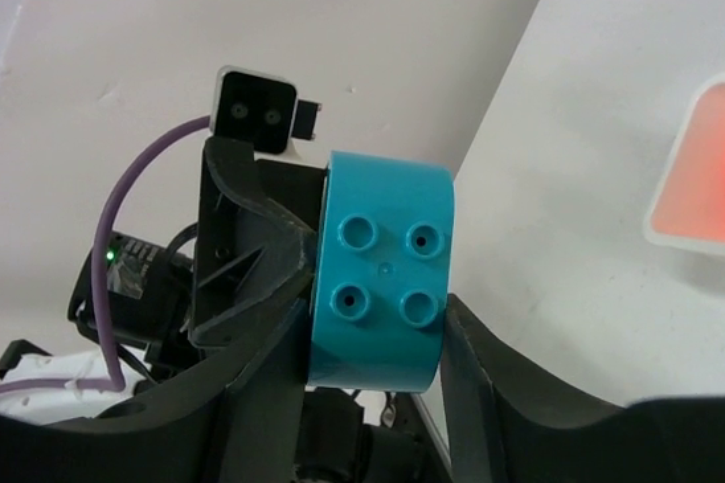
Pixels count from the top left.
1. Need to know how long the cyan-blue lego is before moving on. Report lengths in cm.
5.9
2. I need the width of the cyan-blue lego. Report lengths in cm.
3.2
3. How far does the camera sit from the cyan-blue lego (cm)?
13.0
